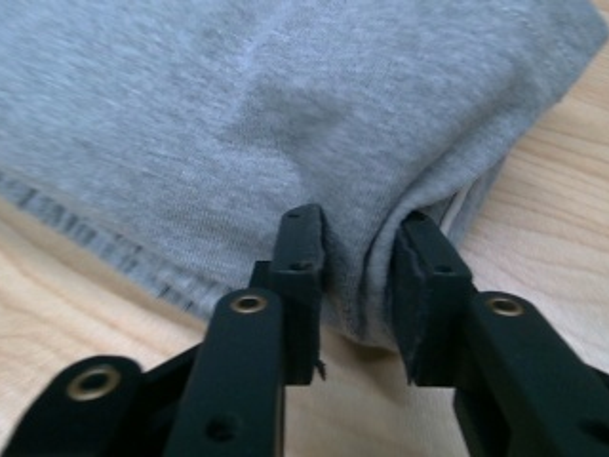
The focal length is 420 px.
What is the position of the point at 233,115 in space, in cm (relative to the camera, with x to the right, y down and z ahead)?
(-2.1, -3.3, 12.1)

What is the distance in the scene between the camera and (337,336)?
0.111 meters

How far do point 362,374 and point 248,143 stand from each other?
0.068 m

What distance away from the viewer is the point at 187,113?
0.123 meters

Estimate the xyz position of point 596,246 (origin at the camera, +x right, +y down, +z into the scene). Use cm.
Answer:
(8.6, 0.5, 11.8)

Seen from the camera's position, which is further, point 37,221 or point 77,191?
point 37,221

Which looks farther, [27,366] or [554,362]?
[27,366]

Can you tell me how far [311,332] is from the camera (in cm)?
7.4

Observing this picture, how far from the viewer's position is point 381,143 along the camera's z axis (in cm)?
8.7

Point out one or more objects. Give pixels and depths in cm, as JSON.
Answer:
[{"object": "table", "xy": [602, 208], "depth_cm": 12.4}]

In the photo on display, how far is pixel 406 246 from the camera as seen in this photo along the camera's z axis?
8.1 centimetres

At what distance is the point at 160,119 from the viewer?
119 millimetres

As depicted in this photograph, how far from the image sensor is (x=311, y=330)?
74 millimetres

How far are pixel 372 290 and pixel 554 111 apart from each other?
0.108m

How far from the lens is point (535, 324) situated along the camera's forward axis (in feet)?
0.207

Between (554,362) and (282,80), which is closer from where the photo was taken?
(554,362)

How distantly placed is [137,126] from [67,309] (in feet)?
0.201

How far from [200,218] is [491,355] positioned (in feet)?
0.230
